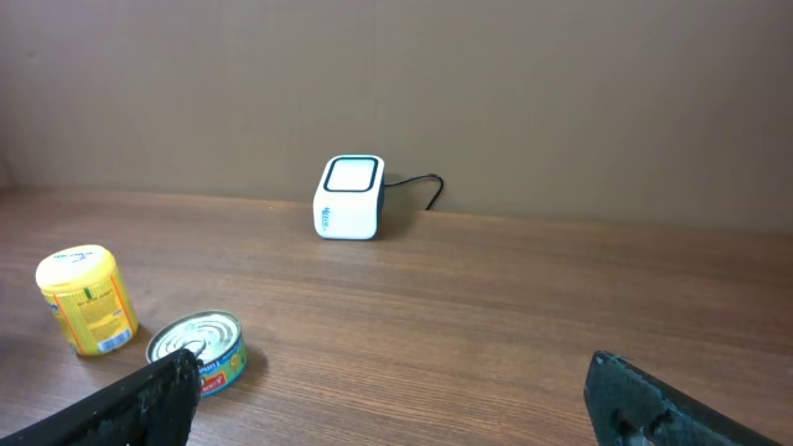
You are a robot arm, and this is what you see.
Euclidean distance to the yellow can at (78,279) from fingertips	35.8 centimeters.
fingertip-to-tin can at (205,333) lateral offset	16.1 centimeters to the left.
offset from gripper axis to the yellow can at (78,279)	26.6 centimeters to the left, then 11.3 centimeters down.
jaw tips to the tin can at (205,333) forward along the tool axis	19.7 centimeters.
